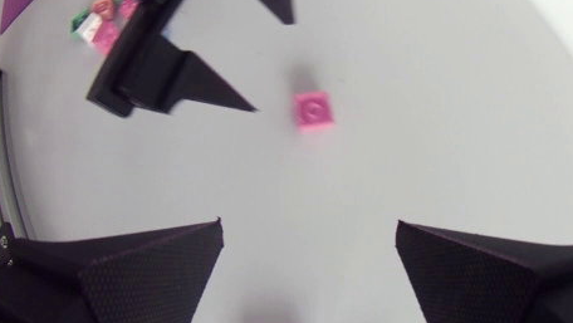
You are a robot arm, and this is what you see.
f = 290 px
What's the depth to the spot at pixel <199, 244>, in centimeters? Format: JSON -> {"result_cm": 9}
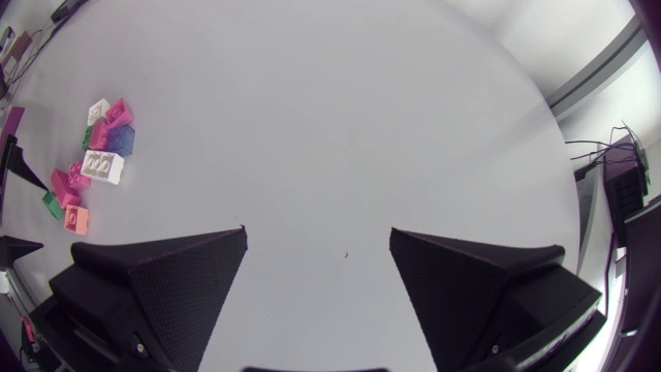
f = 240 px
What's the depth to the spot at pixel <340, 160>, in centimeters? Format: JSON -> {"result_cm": 24}
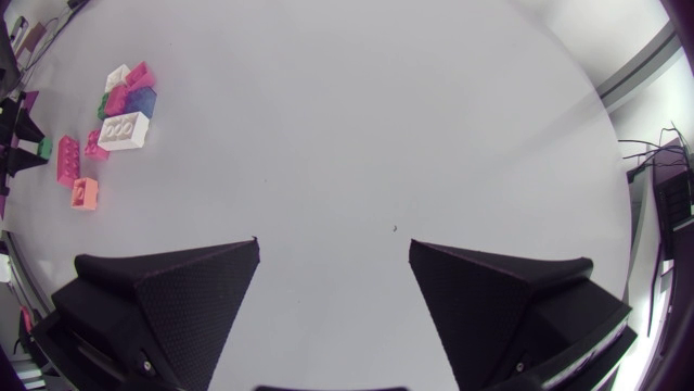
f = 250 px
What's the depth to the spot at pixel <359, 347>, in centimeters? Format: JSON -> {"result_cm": 16}
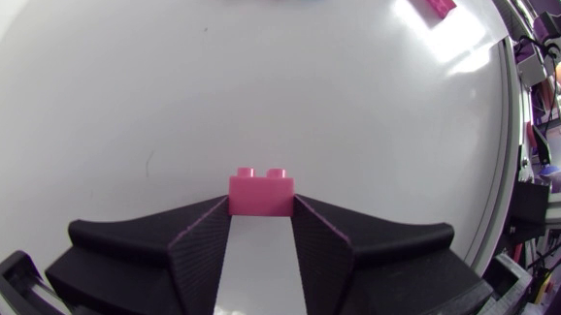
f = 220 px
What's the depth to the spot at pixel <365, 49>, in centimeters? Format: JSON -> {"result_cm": 17}
